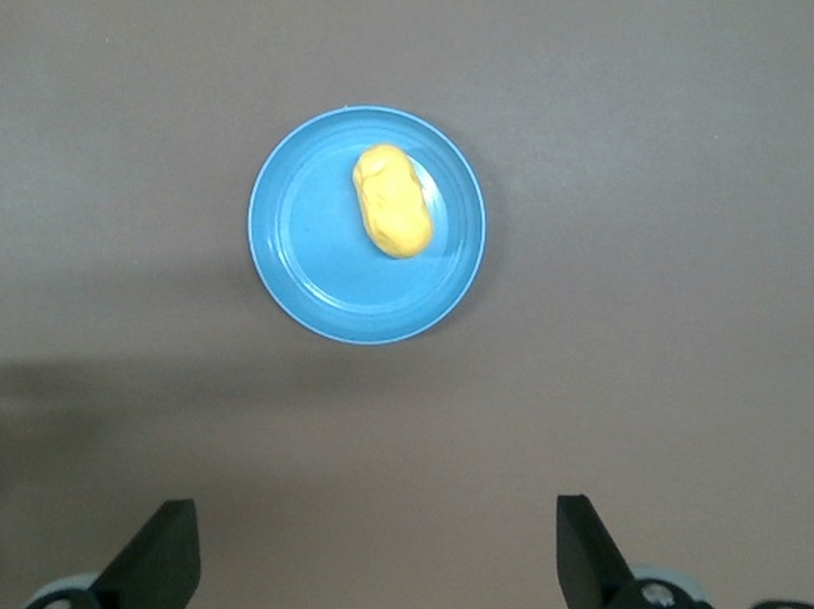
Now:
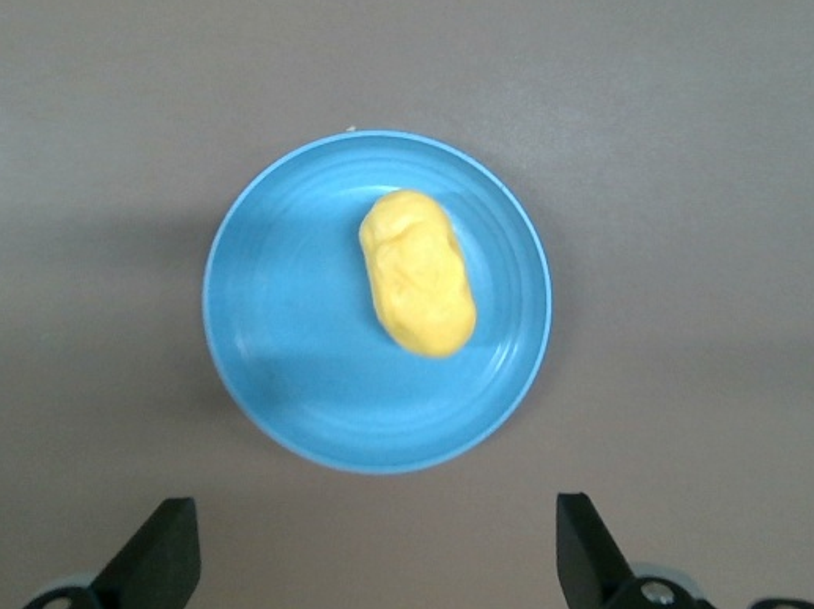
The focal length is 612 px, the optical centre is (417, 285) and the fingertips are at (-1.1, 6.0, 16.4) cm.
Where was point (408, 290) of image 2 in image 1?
[385, 208]
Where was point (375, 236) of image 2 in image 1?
[362, 173]
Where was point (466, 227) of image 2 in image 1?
[427, 172]
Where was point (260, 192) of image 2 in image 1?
[285, 151]
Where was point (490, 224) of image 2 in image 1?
[443, 168]
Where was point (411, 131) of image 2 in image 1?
[388, 106]
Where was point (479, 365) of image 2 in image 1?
[439, 269]
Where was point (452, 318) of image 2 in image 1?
[415, 227]
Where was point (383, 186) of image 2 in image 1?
[369, 144]
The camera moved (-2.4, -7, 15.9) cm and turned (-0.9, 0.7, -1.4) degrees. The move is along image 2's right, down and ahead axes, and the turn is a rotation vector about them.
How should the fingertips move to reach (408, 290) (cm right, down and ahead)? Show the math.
Same point in image 1: (385, 208)
Lens distortion: small
Without the rotation = (385, 208) rotated by (0.9, -0.7, 1.4) degrees = (379, 197)
Disparity in y = 197 - 290 = -93 px
Pixels from centre = 197 - 285 = -88 px
Depth = (focal length * move down - pixels from centre * move ahead) / disparity = (612 * (-7) - (-88) * 15.9) / (-93) = (-4284 - (-1399.2)) / (-93) = -2884.8 / (-93) = 31.0 cm
Right of the camera = (x - centre x) * depth / focal length = (408 - 417) * 31.0 / 612 = -0.5 cm
Down from the camera = (y - centre y) * depth / focal length = (290 - 285) * 31.0 / 612 = 0.3 cm
Offset = (right, down, depth) - fingertips = (-0.5, 0.3, 31.0) - (-1.1, 6.0, 16.4) = (0.6, -5.7, 14.6) cm
If I closed now, would that point be between the fingertips? no
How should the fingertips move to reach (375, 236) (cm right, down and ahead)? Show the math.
Same point in image 1: (362, 173)
Lens distortion: small
Without the rotation = (362, 173) rotated by (0.9, -0.7, 1.4) degrees = (357, 161)
Disparity in y = 161 - 236 = -75 px
Pixels from centre = 161 - 285 = -124 px
Depth = (focal length * move down - pixels from centre * move ahead) / disparity = (612 * (-7) - (-124) * 15.9) / (-75) = (-4284 - (-1971.6)) / (-75) = -2312.4 / (-75) = 30.8 cm
Right of the camera = (x - centre x) * depth / focal length = (375 - 417) * 30.8 / 612 = -2.1 cm
Down from the camera = (y - centre y) * depth / focal length = (236 - 285) * 30.8 / 612 = -2.5 cm
Offset = (right, down, depth) - fingertips = (-2.1, -2.5, 30.8) - (-1.1, 6.0, 16.4) = (-1.0, -8.5, 14.4) cm
If I closed now, would that point be between the fingertips? no
